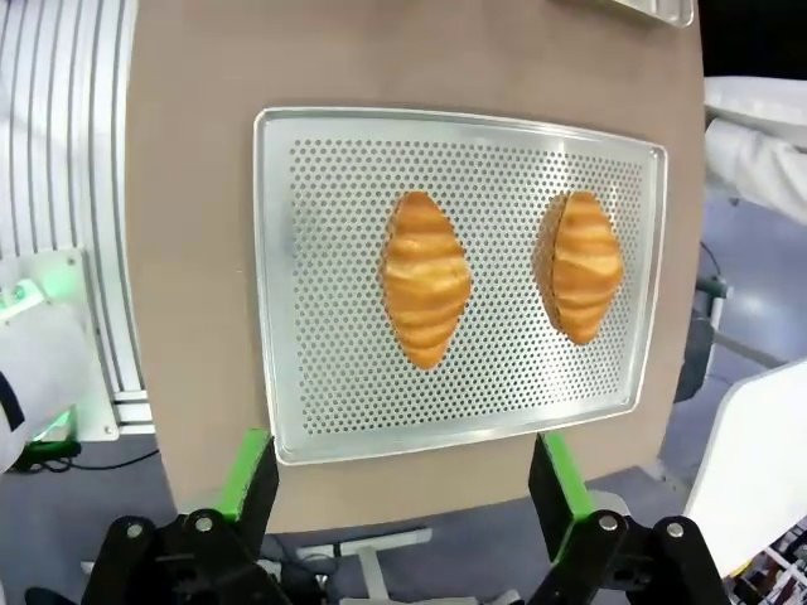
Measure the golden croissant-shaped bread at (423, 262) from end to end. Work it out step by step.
Real span ≈ 14.3 cm
Endpoints: (414, 191), (437, 363)
Span in pixels = sqrt((437 - 414)^2 + (363 - 191)^2) = 174 px
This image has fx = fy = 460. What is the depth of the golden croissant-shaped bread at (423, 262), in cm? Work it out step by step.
Distance from the camera = focal length * real span / span in pixels = 460 * 14.3 / 174 = 37.8 cm
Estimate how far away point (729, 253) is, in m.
1.638
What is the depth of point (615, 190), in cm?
41.9
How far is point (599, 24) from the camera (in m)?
0.369
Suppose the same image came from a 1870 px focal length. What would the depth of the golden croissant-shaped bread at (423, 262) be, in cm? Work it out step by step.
Distance from the camera = focal length * real span / span in pixels = 1870 * 14.3 / 174 = 153.7 cm
